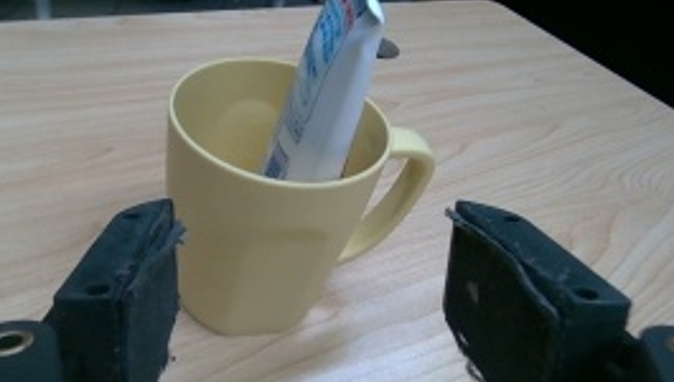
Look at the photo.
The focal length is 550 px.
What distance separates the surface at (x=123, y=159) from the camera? 320 mm.
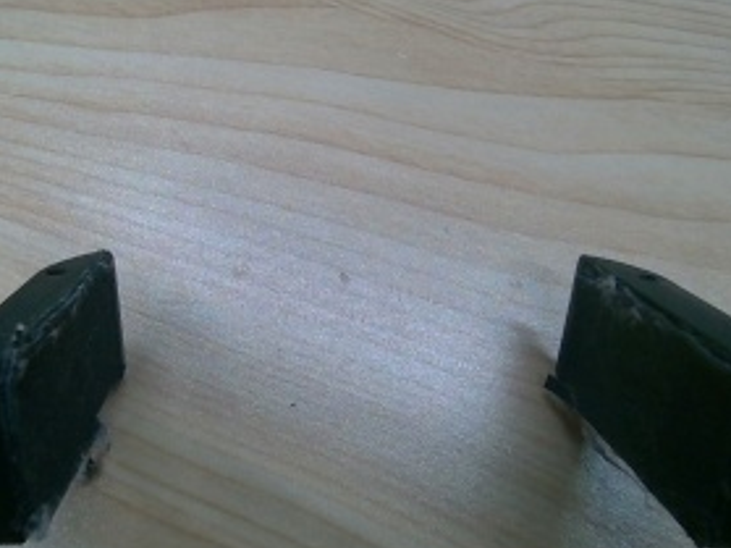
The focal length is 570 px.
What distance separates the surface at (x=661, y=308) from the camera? 74 mm.
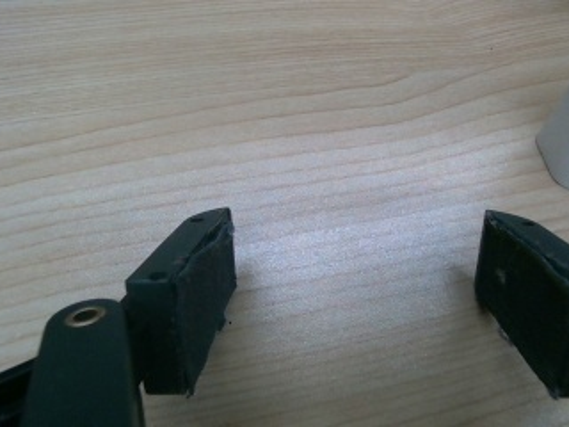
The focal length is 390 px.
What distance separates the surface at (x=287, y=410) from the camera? 93 mm.
